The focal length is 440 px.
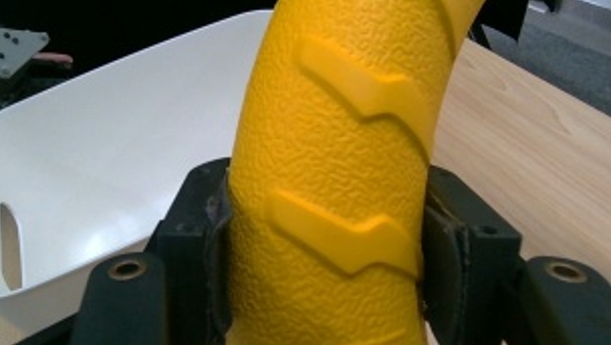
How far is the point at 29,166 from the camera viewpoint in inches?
12.82

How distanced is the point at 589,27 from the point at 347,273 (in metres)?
1.92

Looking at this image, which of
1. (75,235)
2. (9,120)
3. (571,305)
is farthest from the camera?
(75,235)

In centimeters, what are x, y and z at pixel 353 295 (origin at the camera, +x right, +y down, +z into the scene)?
(0.8, 2.1, 7.6)

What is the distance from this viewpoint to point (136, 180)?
0.39 meters

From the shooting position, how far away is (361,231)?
75mm

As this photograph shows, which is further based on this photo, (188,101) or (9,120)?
(188,101)

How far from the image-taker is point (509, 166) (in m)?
0.40

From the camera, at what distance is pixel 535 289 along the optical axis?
66mm

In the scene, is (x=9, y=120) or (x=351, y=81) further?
(x=9, y=120)

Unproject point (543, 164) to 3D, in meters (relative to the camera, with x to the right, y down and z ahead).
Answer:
(0.210, -0.007, 0.398)

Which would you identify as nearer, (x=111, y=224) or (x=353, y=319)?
(x=353, y=319)

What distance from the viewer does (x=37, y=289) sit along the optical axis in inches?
7.78

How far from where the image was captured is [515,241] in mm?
73

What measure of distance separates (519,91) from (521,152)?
96 mm

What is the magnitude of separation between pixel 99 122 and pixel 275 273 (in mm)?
324

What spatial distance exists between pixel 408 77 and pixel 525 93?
45.4 centimetres

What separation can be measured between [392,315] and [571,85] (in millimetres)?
1660

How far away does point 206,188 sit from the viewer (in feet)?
0.28

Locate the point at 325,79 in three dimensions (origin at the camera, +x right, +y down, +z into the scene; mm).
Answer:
(3, -16, 74)

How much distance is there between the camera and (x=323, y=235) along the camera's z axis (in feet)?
0.24

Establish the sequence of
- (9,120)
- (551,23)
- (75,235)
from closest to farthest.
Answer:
1. (9,120)
2. (75,235)
3. (551,23)

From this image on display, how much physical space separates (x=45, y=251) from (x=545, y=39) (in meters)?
1.82
